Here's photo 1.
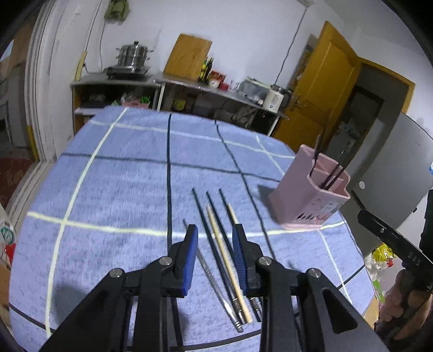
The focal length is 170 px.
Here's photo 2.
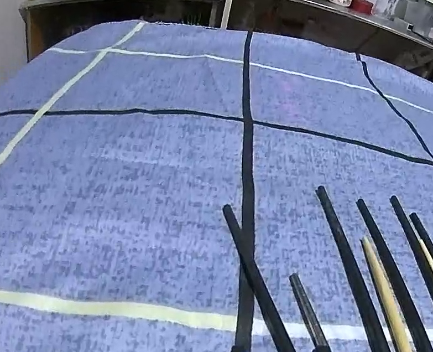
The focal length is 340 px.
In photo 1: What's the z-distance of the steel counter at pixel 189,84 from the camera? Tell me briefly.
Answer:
Close to 1.055 m.
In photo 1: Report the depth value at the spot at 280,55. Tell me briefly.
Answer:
Estimated at 1.256 m.
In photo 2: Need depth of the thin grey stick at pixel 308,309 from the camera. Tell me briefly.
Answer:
Approximately 0.132 m.
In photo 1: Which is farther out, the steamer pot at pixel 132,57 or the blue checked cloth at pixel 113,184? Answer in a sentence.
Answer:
The steamer pot is further away.
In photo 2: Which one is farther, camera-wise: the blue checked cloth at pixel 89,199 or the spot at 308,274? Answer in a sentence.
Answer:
The more distant is the blue checked cloth at pixel 89,199.
